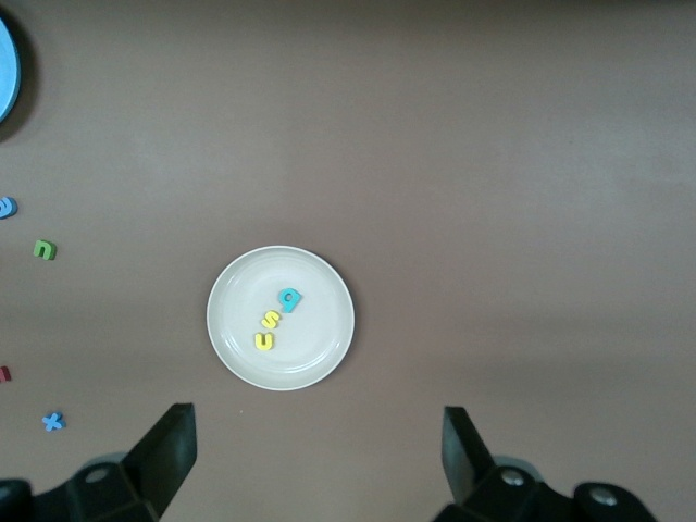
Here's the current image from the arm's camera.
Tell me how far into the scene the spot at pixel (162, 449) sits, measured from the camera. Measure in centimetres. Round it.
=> That's 12 centimetres.
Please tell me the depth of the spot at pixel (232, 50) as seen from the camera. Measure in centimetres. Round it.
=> 55 centimetres or so.
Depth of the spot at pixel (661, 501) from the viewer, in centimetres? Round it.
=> Roughly 59 centimetres from the viewpoint.
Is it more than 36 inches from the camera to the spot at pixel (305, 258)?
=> No
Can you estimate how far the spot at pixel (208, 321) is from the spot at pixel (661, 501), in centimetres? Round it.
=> ~69 centimetres
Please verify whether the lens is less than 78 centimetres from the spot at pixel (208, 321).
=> Yes
